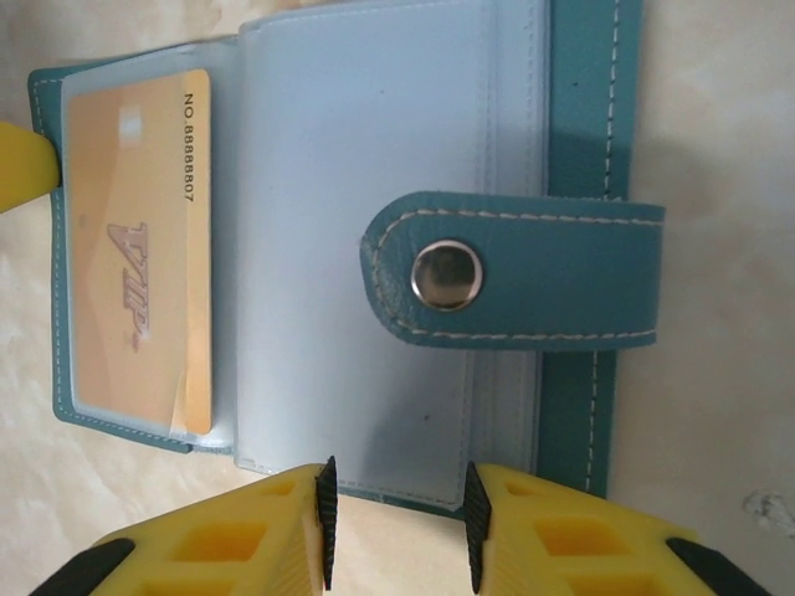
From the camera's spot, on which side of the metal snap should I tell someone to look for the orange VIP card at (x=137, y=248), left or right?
Left.
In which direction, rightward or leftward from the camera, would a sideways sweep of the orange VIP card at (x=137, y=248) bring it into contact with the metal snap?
Rightward.
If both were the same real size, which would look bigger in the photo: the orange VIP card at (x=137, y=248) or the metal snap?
The metal snap.
